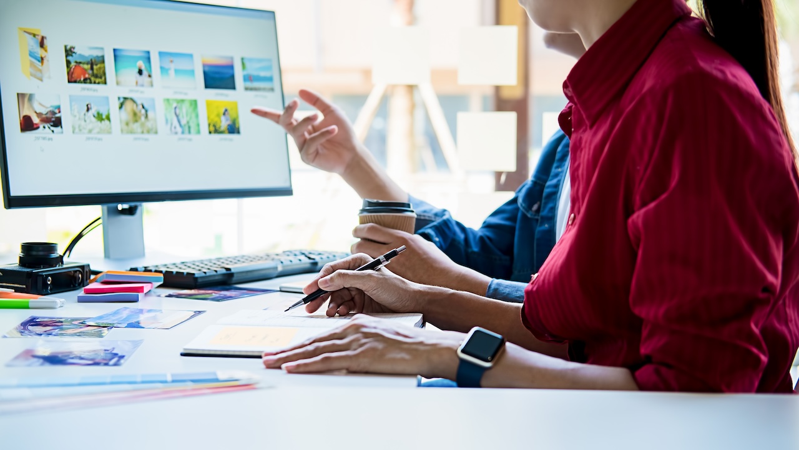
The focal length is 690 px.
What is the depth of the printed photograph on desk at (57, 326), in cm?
96.7
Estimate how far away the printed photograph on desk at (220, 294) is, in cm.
126.8
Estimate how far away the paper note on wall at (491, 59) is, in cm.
248.2
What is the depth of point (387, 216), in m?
1.317
